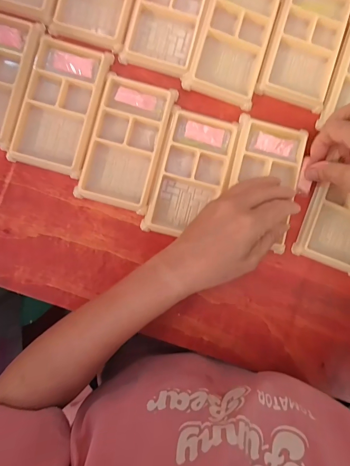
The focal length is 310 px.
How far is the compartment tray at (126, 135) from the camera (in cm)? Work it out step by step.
Edges: (142, 83), (108, 204)
True size: about 13.5 cm
Apparent size = sqrt((142 - 108)^2 + (204 - 83)^2) = 126 px
Distance = focal length * true size / apparent size = 310 * 13.5 / 126 = 33.2 cm
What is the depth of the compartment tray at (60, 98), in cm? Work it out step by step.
Edges: (78, 45), (42, 168)
True size: about 13.5 cm
Apparent size = sqrt((78 - 42)^2 + (168 - 45)^2) = 128 px
Distance = focal length * true size / apparent size = 310 * 13.5 / 128 = 32.7 cm
